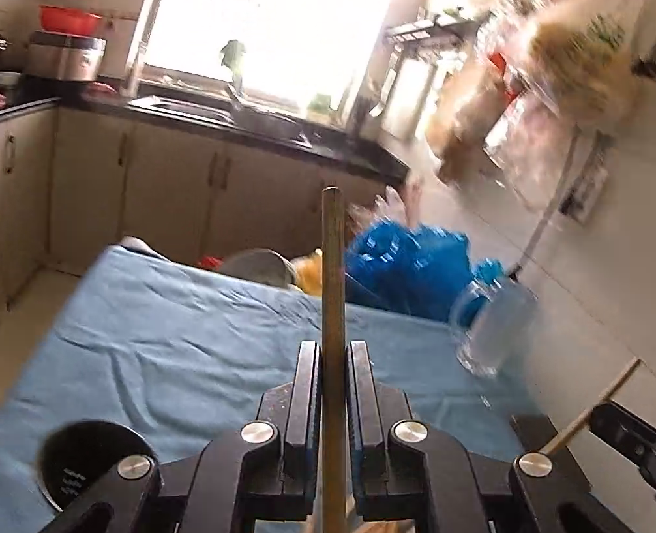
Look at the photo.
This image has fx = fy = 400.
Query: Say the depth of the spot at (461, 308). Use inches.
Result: Estimated at 24.4 in.
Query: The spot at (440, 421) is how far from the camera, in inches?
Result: Roughly 19.0 in from the viewpoint.
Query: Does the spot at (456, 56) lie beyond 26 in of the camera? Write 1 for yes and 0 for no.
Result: 1
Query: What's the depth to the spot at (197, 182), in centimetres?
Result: Roughly 144.7 cm from the viewpoint.
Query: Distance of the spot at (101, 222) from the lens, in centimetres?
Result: Depth: 145.9 cm.
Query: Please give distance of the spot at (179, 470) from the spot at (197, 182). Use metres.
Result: It comes to 1.495 m.
